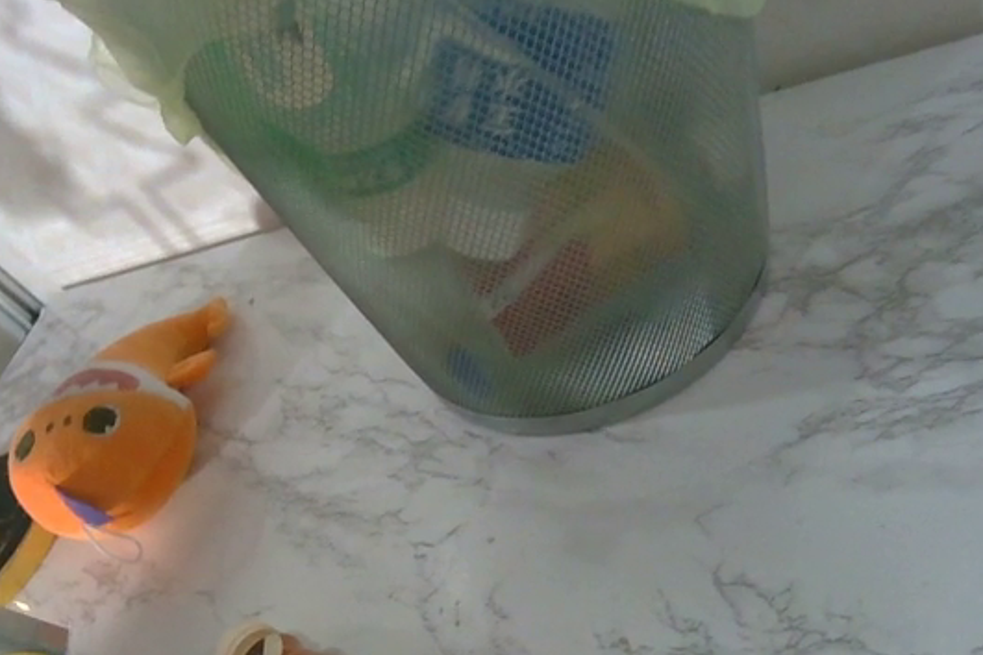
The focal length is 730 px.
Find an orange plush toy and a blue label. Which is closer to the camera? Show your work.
Orange plush toy: at (102, 456), depth ≈ 43.2 cm
Blue label: at (517, 106), depth ≈ 23.1 cm
Depths: 23.1 < 43.2
Closer to the camera: blue label
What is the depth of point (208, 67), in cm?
23.3
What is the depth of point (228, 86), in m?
0.239
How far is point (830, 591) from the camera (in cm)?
27.9
